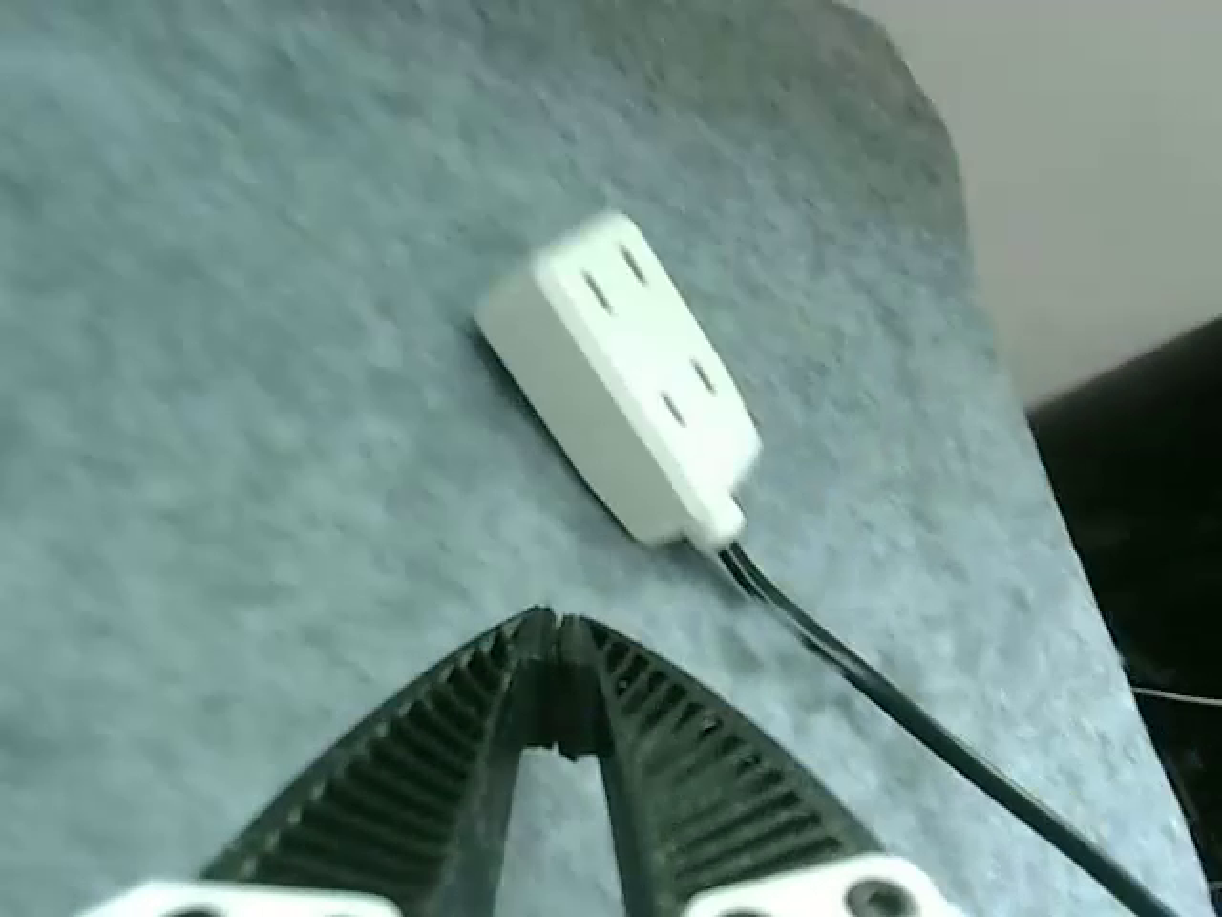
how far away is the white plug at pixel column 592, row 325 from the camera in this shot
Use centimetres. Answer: 14.2 cm
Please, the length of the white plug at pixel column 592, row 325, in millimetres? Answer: 60 mm
